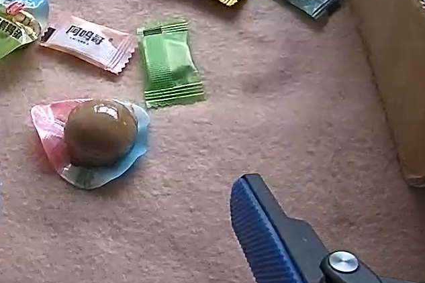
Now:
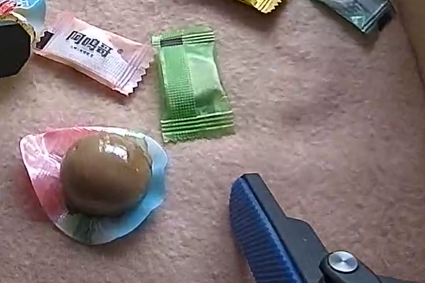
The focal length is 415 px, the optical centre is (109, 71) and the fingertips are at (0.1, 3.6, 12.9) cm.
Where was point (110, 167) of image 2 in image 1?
[104, 125]
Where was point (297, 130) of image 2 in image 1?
[256, 95]
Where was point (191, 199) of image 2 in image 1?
[169, 150]
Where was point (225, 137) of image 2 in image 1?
[197, 103]
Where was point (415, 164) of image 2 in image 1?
[360, 120]
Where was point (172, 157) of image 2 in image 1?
[154, 119]
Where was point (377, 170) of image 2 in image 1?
[326, 125]
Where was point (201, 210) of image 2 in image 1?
[178, 158]
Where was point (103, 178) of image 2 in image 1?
[98, 134]
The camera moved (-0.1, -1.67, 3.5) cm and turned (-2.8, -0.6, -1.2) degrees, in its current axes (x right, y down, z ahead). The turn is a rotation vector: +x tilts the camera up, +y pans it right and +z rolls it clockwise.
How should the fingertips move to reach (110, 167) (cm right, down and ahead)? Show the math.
In image 1: (104, 125)
Lens distortion: small
Without the rotation = (104, 125) rotated by (2.8, 0.6, 1.2) degrees = (107, 104)
Parallax in y = 104 − 167 = -63 px
Pixels from centre = 104 − 71 = 33 px
Depth = (focal length × move down − pixels from centre × move ahead) ÷ parallax = (415 × (-1.67) − 33 × 3.5) ÷ (-63) = (-693.05 − 115.5) ÷ (-63) = -808.55 ÷ (-63) = 12.8 cm
Right of the camera = (x − centre x) × depth ÷ focal length = (110 − 109) × 12.8 ÷ 415 = 0.0 cm
Down from the camera = (y − centre y) × depth ÷ focal length = (167 − 71) × 12.8 ÷ 415 = 3.0 cm
From the fingertips = (right, down, depth) − fingertips = (0.0, 3.0, 12.8) − (0.1, 3.6, 12.9) = (-0.1, -0.6, -0.1) cm
Between the fingers? yes
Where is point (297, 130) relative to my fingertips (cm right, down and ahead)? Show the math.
In image 1: (256, 95)
Lens distortion: significant, but it mostly cancels in the depth
Without the rotation = (256, 95) rotated by (2.8, 0.6, 1.2) degrees = (260, 78)
Parallax in y = 78 − 130 = -52 px
Pixels from centre = 78 − 71 = 7 px
Depth = (focal length × move down − pixels from centre × move ahead) ÷ parallax = (415 × (-1.67) − 7 × 3.5) ÷ (-52) = (-693.05 − 24.5) ÷ (-52) = -717.55 ÷ (-52) = 13.8 cm
Right of the camera ≈ 6.8 cm
Down from the camera ≈ 2.1 cm
From the fingertips = (right, down, depth) − fingertips = (6.8, 2.1, 13.8) − (0.1, 3.6, 12.9) = (6.7, -1.5, 0.9) cm
Between the fingers? no
